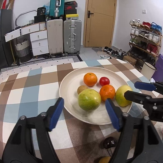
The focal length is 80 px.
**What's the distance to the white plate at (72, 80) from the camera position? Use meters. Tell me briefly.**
The distance between the lens and the white plate at (72, 80) is 0.232m.

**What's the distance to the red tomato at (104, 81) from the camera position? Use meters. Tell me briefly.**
The distance between the lens and the red tomato at (104, 81) is 0.215m.

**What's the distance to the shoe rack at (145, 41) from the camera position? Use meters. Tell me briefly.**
The distance between the lens and the shoe rack at (145, 41) is 0.937m.

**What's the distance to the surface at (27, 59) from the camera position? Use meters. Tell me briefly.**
The distance between the lens and the surface at (27, 59) is 1.290m.

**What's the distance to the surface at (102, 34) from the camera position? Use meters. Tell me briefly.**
The distance between the lens and the surface at (102, 34) is 1.851m.

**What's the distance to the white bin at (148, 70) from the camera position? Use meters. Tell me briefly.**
The distance between the lens and the white bin at (148, 70) is 0.807m.

